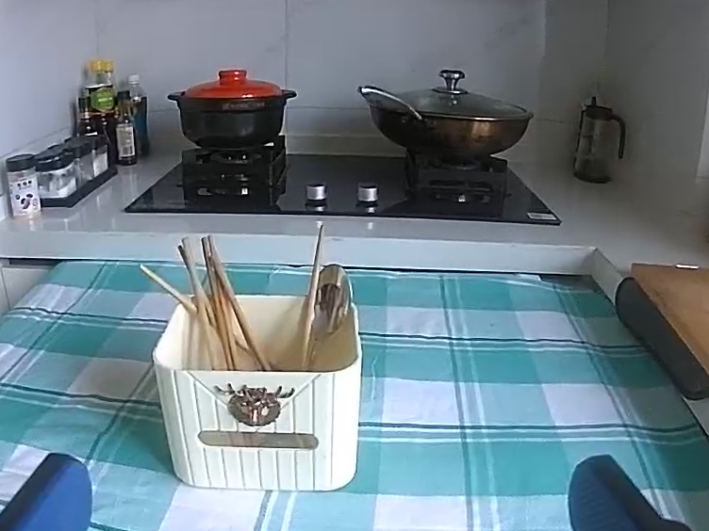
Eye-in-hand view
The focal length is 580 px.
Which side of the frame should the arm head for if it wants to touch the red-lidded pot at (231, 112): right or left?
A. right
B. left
B
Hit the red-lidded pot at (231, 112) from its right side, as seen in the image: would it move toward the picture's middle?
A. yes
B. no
B
